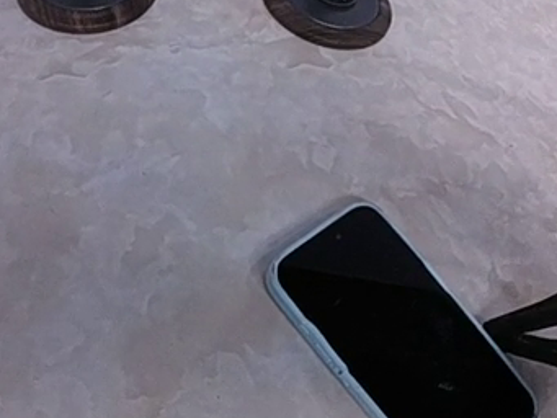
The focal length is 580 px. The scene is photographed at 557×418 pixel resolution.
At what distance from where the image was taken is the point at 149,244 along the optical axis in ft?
0.90

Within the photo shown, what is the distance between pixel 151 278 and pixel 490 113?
254 millimetres

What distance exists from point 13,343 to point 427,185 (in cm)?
23.9

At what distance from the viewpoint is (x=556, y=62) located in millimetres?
430

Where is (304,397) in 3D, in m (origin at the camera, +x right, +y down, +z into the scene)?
(0.012, 0.087, 0.257)

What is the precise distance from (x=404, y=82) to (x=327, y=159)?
0.09 m

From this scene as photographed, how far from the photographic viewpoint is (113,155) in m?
0.29

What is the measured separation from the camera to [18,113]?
0.945 ft

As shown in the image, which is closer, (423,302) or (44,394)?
(44,394)

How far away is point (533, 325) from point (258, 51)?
0.23 meters

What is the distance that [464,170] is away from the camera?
13.57 inches

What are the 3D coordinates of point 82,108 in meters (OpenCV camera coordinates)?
(-0.107, -0.054, 0.299)

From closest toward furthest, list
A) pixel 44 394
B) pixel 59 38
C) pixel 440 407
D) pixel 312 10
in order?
1. pixel 44 394
2. pixel 440 407
3. pixel 59 38
4. pixel 312 10

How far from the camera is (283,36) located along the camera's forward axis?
36.0 cm

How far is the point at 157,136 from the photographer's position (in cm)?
30.3

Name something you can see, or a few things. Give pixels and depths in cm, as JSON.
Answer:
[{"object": "blue-cased phone", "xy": [405, 337], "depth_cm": 27.1}]

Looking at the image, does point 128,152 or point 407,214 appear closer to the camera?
point 128,152

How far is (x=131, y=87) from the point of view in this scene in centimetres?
31.3
